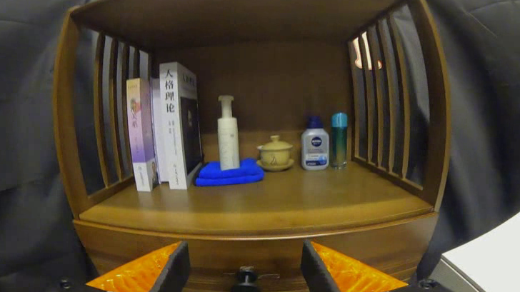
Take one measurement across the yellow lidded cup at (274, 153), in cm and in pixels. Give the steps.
True size ≈ 7.8 cm
Edges: (258, 154), (294, 152)
Size in the image = sqrt((294 - 258)^2 + (154 - 152)^2) = 36 px
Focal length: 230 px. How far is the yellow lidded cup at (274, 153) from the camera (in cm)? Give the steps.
Depth = focal length * true size / size in the image = 230 * 7.8 / 36 = 49.8 cm
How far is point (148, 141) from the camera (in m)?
0.414
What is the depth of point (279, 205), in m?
0.331
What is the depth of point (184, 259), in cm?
13.4
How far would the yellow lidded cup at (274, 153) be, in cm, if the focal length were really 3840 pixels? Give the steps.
Depth = focal length * true size / size in the image = 3840 * 7.8 / 36 = 832.0 cm
